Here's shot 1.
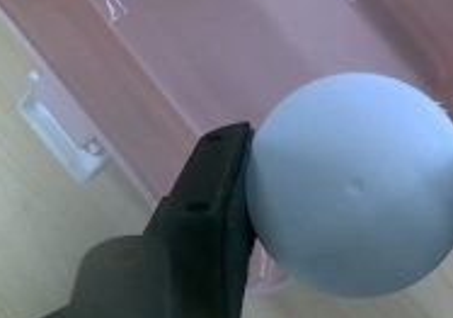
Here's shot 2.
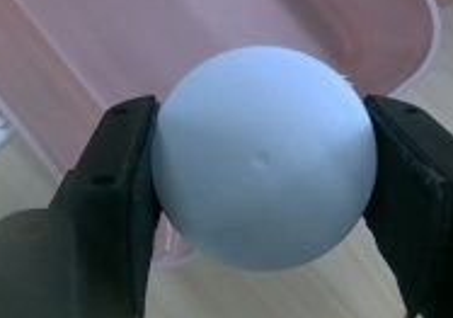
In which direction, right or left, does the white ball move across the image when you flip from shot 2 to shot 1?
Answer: Right.
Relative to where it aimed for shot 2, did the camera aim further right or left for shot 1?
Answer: Left.
